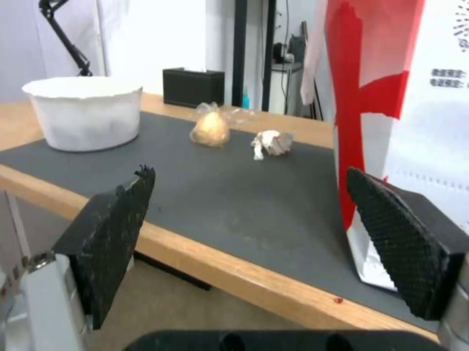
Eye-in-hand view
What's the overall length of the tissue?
About 0.085 meters, I think.
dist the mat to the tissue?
That's roughly 0.171 meters.
